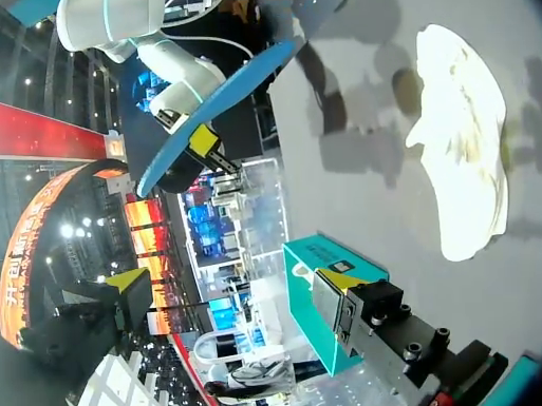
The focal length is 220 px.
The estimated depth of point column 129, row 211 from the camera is 20 ft.
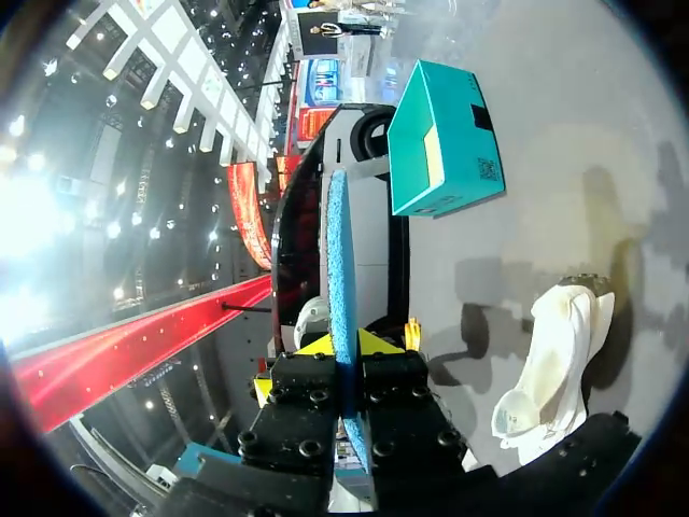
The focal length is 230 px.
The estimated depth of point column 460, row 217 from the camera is 2 ft.
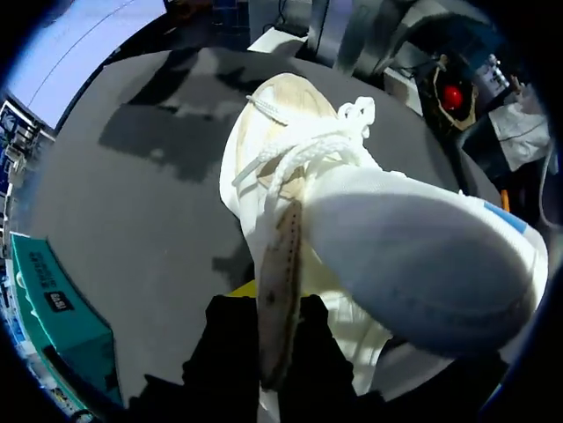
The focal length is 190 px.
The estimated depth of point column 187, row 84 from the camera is 1 ft.
